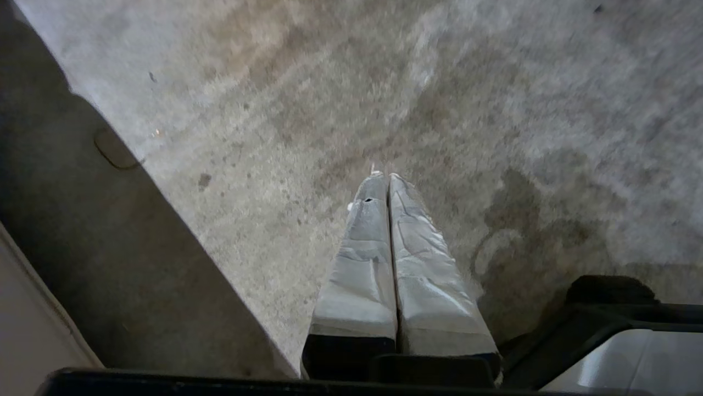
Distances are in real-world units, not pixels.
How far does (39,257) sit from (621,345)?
0.822m

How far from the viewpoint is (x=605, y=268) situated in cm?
55.8

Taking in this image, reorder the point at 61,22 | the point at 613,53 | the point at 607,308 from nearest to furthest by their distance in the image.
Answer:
the point at 607,308 < the point at 613,53 < the point at 61,22

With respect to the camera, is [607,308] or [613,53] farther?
[613,53]

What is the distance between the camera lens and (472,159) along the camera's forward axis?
565 millimetres

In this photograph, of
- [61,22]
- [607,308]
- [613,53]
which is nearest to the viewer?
[607,308]

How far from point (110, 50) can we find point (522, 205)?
28.66 inches

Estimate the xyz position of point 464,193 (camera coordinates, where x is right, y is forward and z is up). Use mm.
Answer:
(184, 566, 18)

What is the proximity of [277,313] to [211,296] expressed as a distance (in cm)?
11.3

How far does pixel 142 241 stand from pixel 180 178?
0.124 metres

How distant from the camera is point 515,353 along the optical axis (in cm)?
39.2

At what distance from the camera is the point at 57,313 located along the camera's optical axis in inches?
17.79

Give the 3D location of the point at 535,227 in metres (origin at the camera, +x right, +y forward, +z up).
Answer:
(0.296, 0.562, -0.036)

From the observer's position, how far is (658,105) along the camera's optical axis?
0.550 m

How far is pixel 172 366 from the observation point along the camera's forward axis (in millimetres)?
592

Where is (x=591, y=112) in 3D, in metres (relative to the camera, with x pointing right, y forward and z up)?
(0.383, 0.555, 0.146)

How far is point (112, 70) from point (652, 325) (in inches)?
31.43

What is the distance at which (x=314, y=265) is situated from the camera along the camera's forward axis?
578mm

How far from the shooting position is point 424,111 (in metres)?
0.568

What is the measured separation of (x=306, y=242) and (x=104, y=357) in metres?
0.396

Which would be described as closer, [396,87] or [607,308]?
[607,308]

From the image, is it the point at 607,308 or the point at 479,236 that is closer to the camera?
the point at 607,308

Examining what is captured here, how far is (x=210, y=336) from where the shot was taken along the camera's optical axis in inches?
23.13
